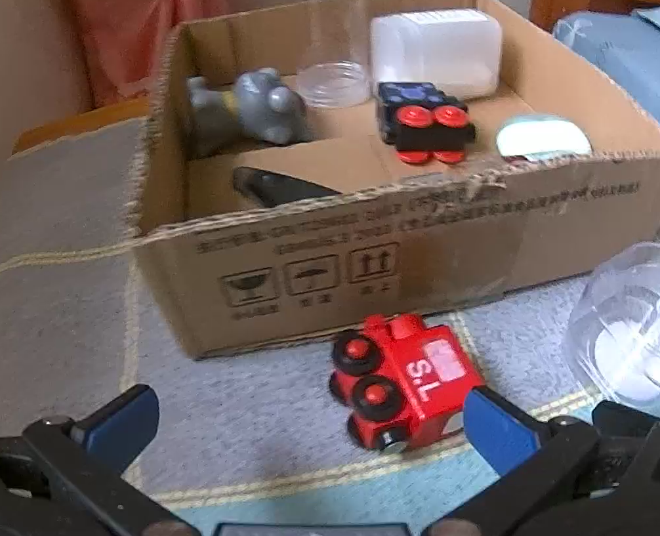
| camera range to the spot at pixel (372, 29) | 29.6 cm. |
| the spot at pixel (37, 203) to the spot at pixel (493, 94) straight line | 33.7 cm. |
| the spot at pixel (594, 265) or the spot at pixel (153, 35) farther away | The spot at pixel (153, 35). |
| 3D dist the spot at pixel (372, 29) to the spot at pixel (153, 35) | 47.5 cm. |
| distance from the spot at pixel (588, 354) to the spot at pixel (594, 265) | 5.0 cm. |
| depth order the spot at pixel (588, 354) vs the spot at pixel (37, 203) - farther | The spot at pixel (37, 203). |
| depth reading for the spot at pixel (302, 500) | 17.0 cm. |
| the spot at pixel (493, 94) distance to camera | 33.3 cm. |
